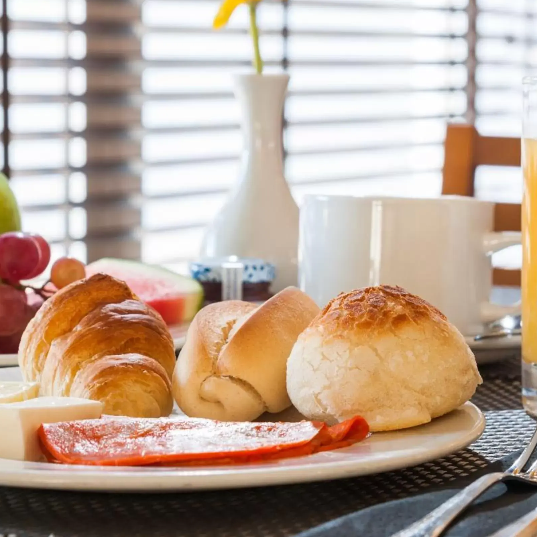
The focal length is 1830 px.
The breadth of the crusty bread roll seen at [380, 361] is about 69 mm.
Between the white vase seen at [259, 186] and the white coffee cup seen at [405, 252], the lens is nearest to the white coffee cup.
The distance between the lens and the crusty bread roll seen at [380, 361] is 670 mm.
